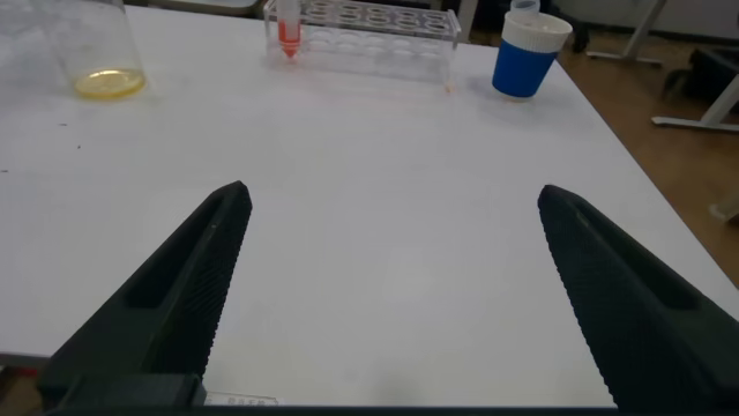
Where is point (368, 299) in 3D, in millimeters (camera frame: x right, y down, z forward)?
(2, 84, 358)

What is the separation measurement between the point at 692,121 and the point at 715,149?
0.19m

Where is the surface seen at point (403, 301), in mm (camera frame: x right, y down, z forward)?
(36, 86, 361)

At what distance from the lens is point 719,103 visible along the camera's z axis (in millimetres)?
1944

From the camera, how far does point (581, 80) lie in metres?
2.41

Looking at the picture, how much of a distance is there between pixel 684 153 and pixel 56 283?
8.095 feet

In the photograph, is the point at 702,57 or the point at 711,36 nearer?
the point at 702,57

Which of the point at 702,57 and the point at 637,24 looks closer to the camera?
the point at 702,57

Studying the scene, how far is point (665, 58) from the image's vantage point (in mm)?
2887

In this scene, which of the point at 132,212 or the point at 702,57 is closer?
the point at 132,212

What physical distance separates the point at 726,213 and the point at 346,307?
1863 millimetres

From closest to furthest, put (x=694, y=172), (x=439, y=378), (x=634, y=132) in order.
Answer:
1. (x=439, y=378)
2. (x=694, y=172)
3. (x=634, y=132)

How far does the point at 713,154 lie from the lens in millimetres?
1894

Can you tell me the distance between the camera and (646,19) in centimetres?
254.3

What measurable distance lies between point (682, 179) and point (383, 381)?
2037 millimetres

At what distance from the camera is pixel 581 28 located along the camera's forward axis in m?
2.69

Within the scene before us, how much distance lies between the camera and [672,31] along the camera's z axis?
3248 millimetres

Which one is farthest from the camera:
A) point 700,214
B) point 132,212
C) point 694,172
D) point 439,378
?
point 694,172

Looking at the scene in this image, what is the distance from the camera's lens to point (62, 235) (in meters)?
0.36

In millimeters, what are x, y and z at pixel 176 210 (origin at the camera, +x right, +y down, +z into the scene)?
(-211, -1, 415)

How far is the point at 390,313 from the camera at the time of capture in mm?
350

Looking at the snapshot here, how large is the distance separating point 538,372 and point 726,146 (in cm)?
245.6

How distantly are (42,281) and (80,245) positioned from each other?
4.3cm
